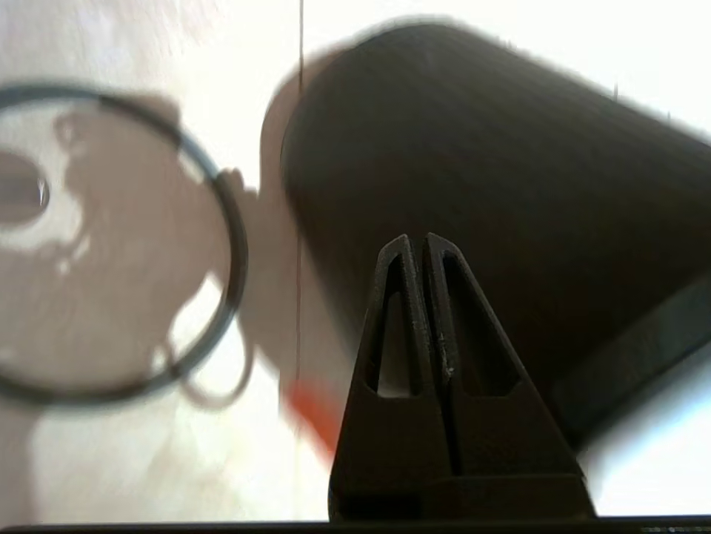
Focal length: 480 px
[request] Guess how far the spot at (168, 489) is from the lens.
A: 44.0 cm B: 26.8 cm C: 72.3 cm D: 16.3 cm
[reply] A
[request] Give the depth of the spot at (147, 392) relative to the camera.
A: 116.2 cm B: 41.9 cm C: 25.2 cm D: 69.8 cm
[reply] B
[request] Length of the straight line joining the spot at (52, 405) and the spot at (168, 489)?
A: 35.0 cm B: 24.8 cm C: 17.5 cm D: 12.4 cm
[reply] D
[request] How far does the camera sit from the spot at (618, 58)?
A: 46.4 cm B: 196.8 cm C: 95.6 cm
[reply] A
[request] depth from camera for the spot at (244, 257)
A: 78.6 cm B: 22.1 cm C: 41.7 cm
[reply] C
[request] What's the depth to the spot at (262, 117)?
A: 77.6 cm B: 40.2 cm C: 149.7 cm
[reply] B
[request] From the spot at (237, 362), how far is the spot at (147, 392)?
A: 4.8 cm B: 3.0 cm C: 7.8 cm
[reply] C
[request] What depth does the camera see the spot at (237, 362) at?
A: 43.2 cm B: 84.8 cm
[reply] A
